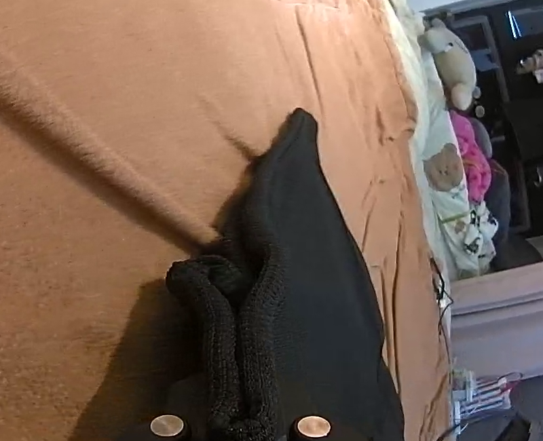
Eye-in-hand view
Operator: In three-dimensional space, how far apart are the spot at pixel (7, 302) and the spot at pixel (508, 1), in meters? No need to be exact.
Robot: 2.8 m
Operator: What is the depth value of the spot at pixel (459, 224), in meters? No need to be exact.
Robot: 1.8 m
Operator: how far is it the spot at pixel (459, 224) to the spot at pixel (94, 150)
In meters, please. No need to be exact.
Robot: 1.9 m
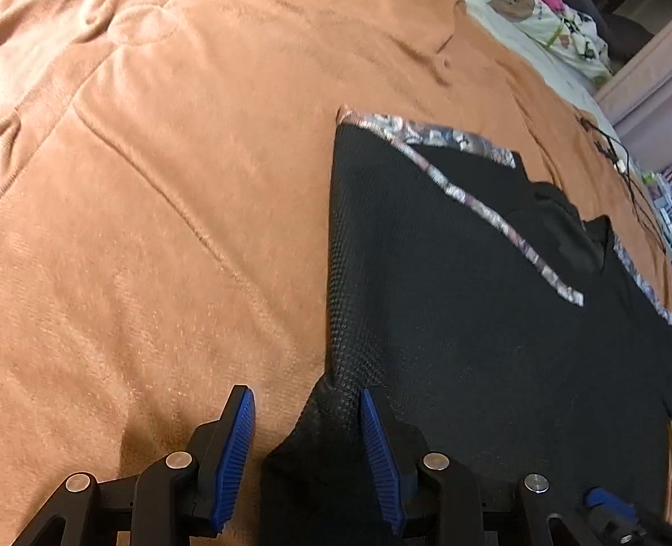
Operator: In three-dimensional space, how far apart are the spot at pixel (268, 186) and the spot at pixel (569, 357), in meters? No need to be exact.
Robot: 0.2 m
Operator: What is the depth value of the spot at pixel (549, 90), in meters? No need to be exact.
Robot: 0.5 m
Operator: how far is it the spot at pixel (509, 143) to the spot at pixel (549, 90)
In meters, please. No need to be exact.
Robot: 0.4 m
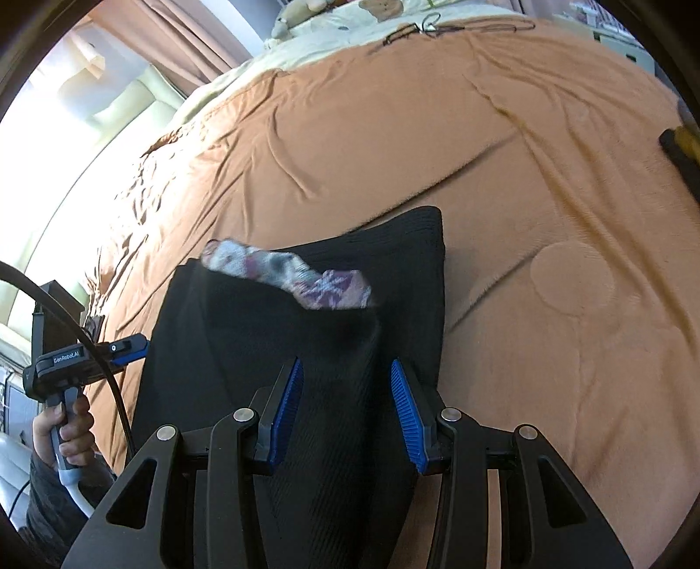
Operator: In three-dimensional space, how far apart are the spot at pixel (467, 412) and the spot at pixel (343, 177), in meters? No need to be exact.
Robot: 0.2 m
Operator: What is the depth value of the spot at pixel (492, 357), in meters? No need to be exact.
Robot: 0.1 m
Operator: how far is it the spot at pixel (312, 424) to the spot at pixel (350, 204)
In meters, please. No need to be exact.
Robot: 0.2 m
